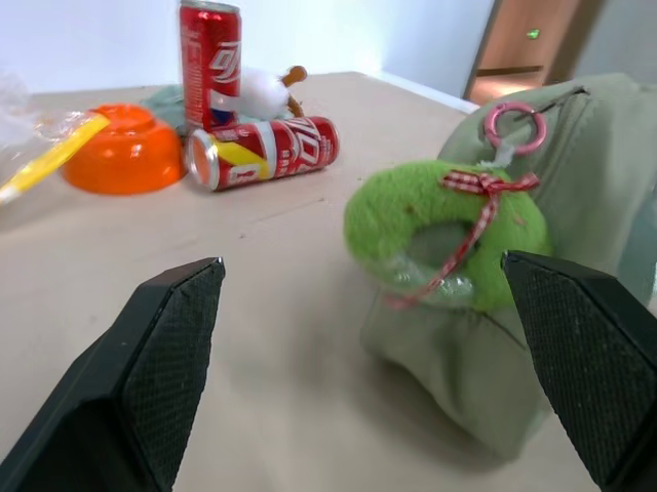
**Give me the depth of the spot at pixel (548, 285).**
about 8.4 centimeters

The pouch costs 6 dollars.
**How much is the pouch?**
The pouch costs 6 dollars.

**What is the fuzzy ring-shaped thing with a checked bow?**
It is a green plush wreath-shaped charm.

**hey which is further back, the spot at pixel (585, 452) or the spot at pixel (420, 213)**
the spot at pixel (420, 213)

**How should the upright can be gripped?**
Grip it gently around its sides and keep it upright so it doesn't dent or spill.

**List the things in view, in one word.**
Assortment

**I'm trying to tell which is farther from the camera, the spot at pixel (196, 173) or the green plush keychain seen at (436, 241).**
the spot at pixel (196, 173)

